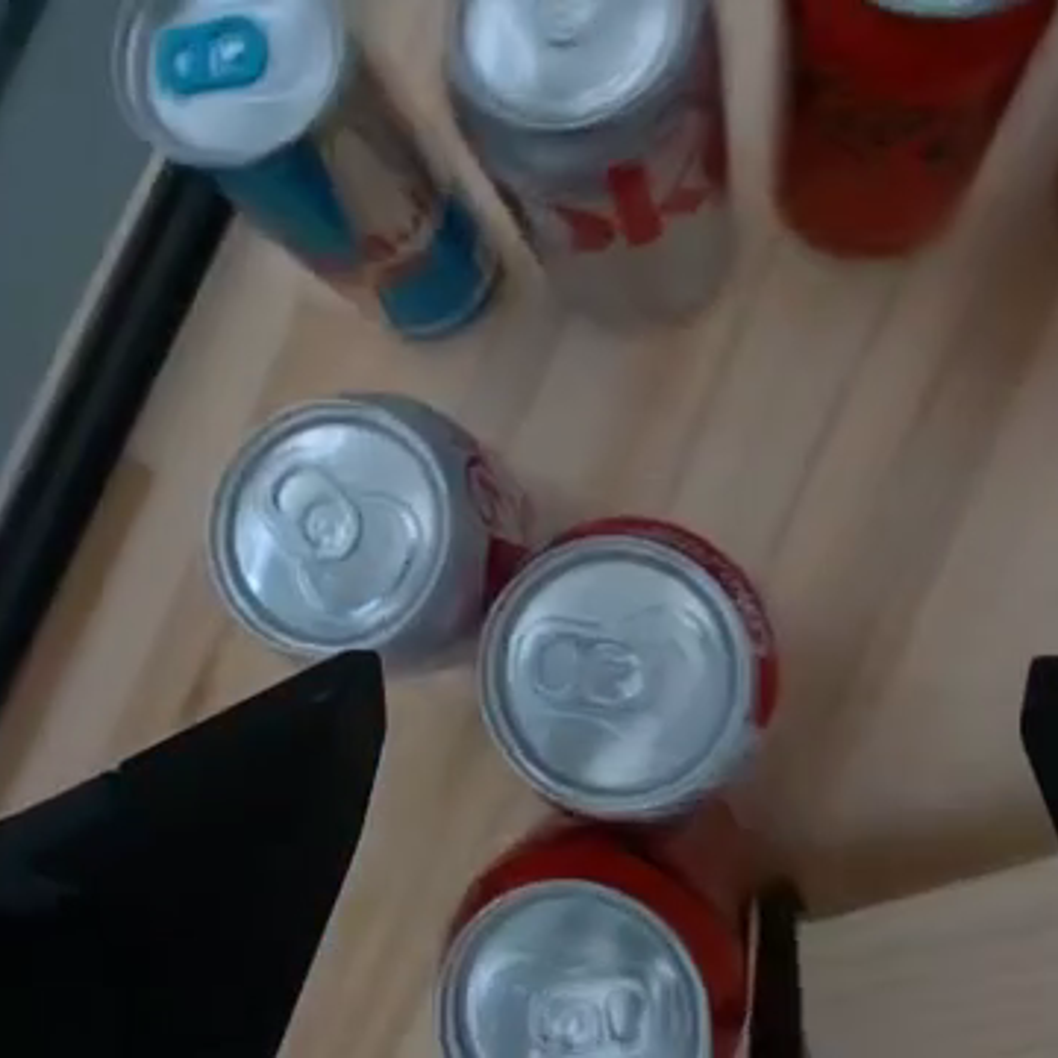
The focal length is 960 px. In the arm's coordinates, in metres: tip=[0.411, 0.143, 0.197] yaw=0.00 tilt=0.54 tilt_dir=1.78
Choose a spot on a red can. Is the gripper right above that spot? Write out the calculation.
Red can: at (627, 674)
Where the gripper would land: (730, 706)
Offset right in the picture ≈ -0.020 m
Offset up in the picture ≈ 0.006 m
Picture right, in the arm's axes = (cos(yaw), sin(yaw)) = (cos(0.00), sin(0.00)) = (1.000, 0.000)
Picture up, in the arm's axes = (-sin(yaw), cos(yaw)) = (0.000, 1.000)
Move = offset right · picture right + offset up · picture up = -0.020 · (1.000, 0.000) + 0.006 · (0.000, 1.000) = (-0.020, 0.006) m
New position = tip + move = (0.411, 0.143) + (-0.020, 0.006) = (0.391, 0.149) m
Distance to move = √((-0.020)² + 0.006²) = 0.021 m
Lined up (within 0.02 m)? 0.021 ≥ 0.02, so no
